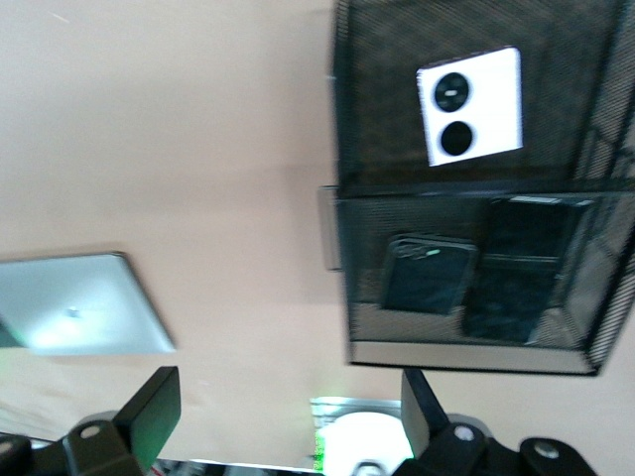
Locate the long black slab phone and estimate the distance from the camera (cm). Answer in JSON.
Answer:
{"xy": [517, 277], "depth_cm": 33.6}

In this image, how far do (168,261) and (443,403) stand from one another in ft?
1.669

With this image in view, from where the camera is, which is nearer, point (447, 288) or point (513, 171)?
point (447, 288)

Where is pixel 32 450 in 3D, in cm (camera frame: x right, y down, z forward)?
(-7.9, 5.8, 10.5)

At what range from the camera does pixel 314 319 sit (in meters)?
0.590

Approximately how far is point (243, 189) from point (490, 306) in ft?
1.020

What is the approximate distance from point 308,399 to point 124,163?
50.0cm

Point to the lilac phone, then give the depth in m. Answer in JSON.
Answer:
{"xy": [470, 105], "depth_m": 0.313}

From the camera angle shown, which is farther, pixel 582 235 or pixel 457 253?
pixel 582 235

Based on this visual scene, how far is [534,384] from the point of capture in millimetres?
599

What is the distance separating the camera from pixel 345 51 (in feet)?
1.198

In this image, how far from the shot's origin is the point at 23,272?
0.611 metres

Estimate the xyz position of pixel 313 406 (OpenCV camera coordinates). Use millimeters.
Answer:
(-13, 309, 709)

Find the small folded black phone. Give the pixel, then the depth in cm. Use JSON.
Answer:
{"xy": [428, 275], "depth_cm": 34.8}

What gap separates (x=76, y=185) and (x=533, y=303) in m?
0.564

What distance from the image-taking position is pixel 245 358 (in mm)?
663

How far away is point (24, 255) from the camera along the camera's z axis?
1.968ft

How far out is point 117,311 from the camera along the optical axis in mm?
633

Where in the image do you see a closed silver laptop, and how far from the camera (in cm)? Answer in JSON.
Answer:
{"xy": [85, 303], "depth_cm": 63.3}

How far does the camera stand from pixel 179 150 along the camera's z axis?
0.465m

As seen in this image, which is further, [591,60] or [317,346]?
[317,346]
